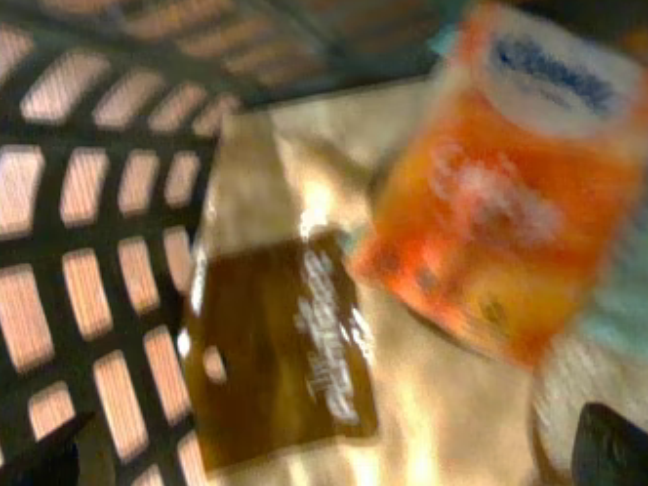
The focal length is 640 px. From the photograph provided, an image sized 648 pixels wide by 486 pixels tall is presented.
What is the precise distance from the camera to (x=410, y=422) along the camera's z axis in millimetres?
195

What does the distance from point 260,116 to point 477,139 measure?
3.61 inches

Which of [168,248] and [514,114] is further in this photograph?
[168,248]

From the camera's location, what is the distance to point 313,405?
207mm

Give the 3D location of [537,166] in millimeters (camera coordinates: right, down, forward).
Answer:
(48, -17, 139)

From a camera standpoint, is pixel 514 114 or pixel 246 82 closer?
pixel 514 114

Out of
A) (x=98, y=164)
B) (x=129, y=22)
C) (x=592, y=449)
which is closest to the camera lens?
(x=592, y=449)

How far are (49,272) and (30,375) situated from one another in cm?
2.6

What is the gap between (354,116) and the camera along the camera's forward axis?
0.208m

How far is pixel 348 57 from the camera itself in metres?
0.194

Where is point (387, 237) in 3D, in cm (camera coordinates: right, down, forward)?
(1.5, -0.2, 15.1)

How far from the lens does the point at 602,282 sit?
0.143 meters

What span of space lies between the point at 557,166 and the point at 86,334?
12.7 centimetres

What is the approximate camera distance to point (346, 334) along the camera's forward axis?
0.206 m

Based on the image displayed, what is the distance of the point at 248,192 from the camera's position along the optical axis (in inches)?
8.32

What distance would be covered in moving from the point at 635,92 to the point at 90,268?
0.474ft

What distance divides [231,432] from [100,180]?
8.9cm

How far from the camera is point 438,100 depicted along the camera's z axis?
14.7cm

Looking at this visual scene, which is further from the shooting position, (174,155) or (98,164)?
(174,155)

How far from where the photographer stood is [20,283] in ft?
0.506

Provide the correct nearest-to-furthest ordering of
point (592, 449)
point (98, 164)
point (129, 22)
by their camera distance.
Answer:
1. point (592, 449)
2. point (129, 22)
3. point (98, 164)

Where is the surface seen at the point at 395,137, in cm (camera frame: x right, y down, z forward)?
(2.3, -3.4, 20.4)

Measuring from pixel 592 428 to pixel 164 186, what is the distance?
0.151 meters
